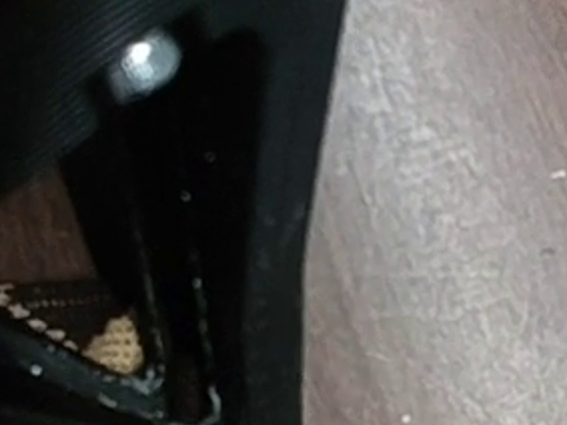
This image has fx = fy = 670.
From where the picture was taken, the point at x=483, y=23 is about 113 millimetres away.
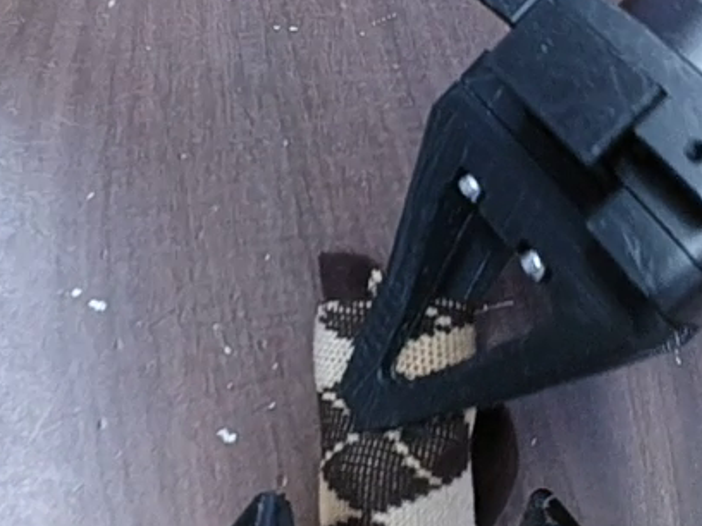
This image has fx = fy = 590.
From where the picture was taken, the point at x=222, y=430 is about 153 millimetres away.
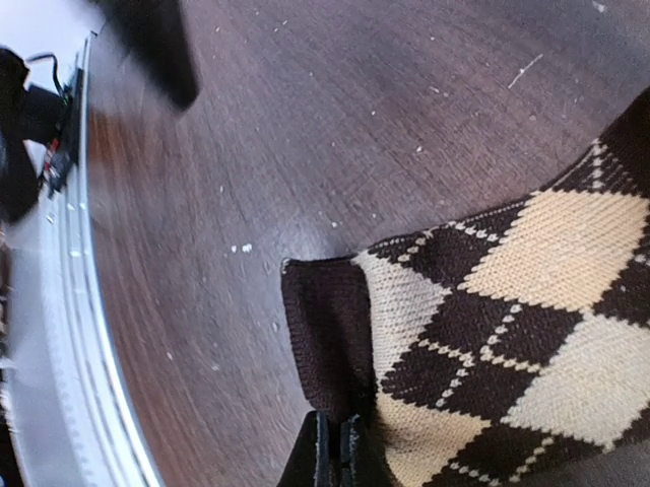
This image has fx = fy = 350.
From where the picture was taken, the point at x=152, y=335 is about 155 millimetres away.
